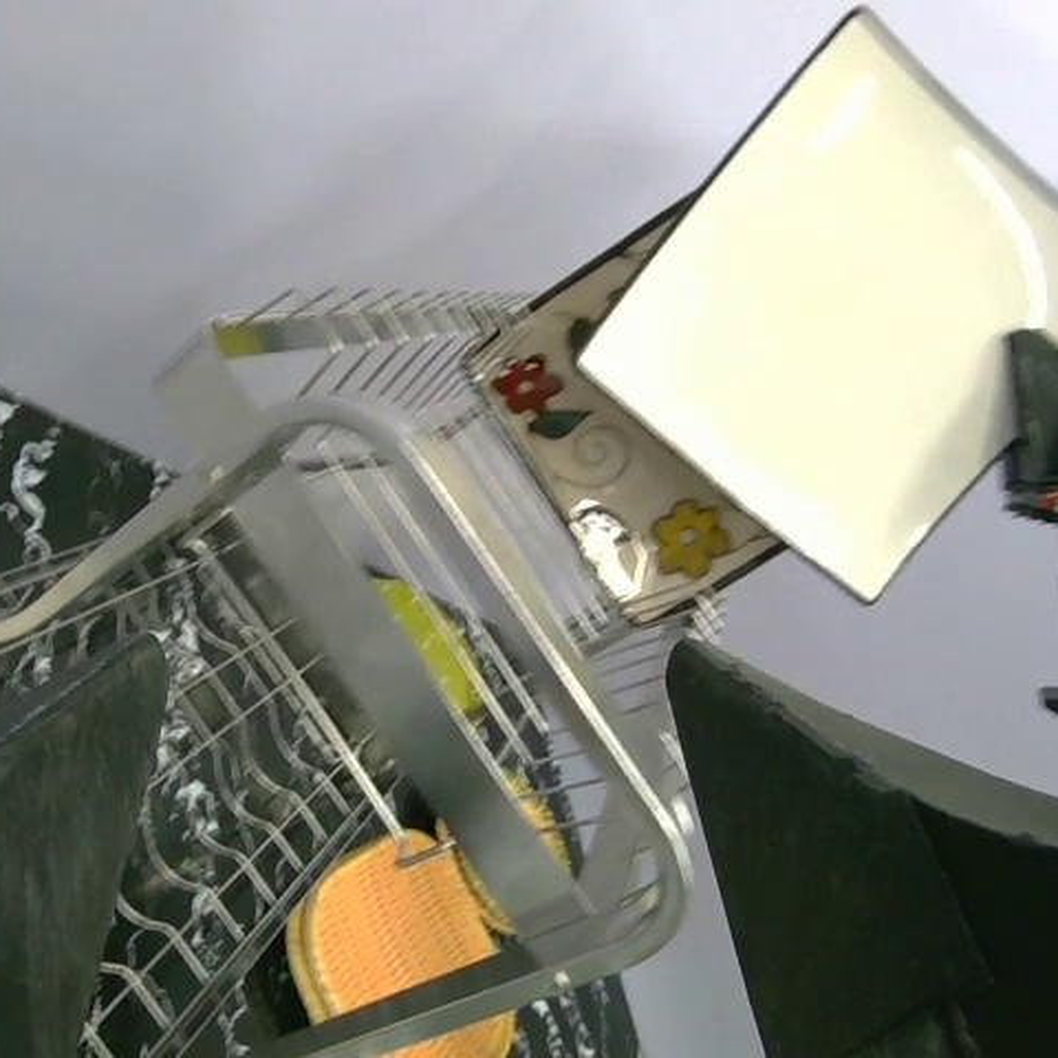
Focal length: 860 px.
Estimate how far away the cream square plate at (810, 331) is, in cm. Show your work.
Real span ≈ 22.1 cm
Edges: (715, 481), (1005, 150)
Span in the image = √((1005 - 715)² + (481 - 150)²) = 440 px
Distance from the camera = focal length × real span / span in the image = 860 × 22.1 / 440 = 43.2 cm
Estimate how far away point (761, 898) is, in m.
0.109
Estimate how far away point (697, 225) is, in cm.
45.1
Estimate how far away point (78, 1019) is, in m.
0.110
